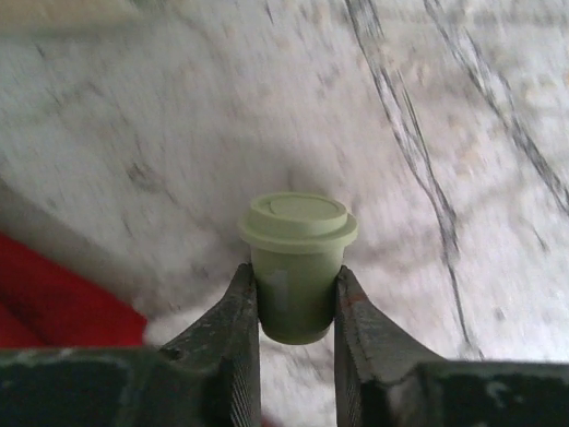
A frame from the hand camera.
> Depth of the point at x=328, y=126 from the viewer? A rough figure will do.
14 centimeters.
> Work out which of the point at x=128, y=282 and the point at x=372, y=306 is closer to the camera.
The point at x=372, y=306.
> what depth is the point at x=267, y=55 at
A rough figure will do.
14 centimeters.
> How far does the point at x=328, y=126 sit from the point at x=106, y=229? A rough figure will do.
9 centimeters.
> How far is the point at x=267, y=55 located from the point at x=189, y=230? A rough figure will do.
7 centimeters.
> What is the distance between the camera and the point at x=189, y=230? A rough figure will do.
16 centimeters.
> Can you measure the point at x=36, y=218 to the point at x=372, y=306? A rough figure will do.
14 centimeters.
